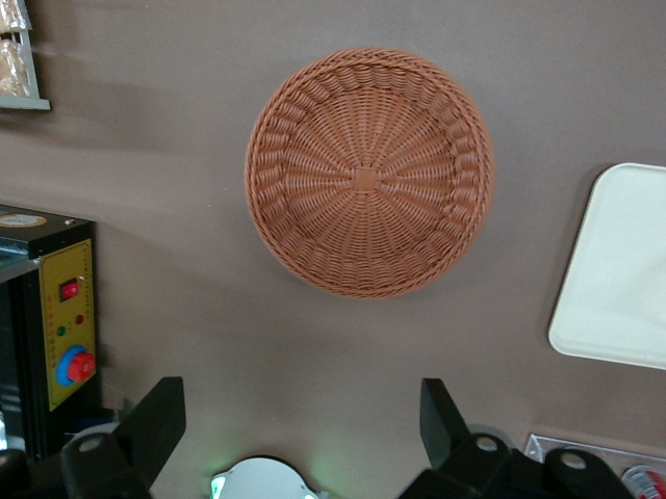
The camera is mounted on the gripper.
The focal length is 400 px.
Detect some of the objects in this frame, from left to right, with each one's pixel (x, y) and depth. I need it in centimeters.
- gray rack: [22, 37]; 50.3 cm
- black and yellow machine: [49, 383]; 55.0 cm
- brown wicker basket: [369, 172]; 51.6 cm
- white plastic tray: [611, 306]; 54.3 cm

